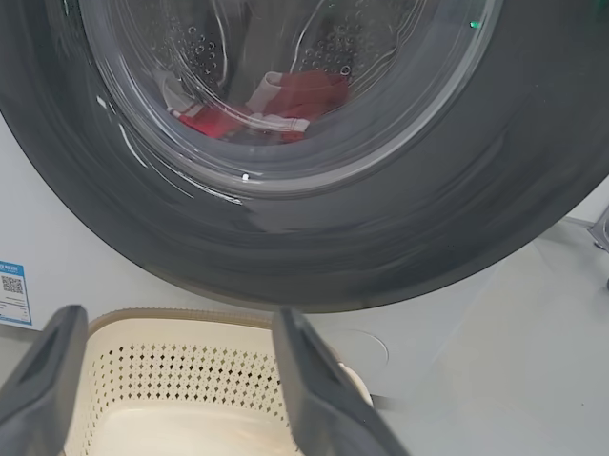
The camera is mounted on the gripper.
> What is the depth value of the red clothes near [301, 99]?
About 43.7 cm.
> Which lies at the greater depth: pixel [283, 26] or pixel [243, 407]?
Pixel [243, 407].
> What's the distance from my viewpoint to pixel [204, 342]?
About 49.2 cm.
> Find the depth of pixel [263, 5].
About 40.9 cm.
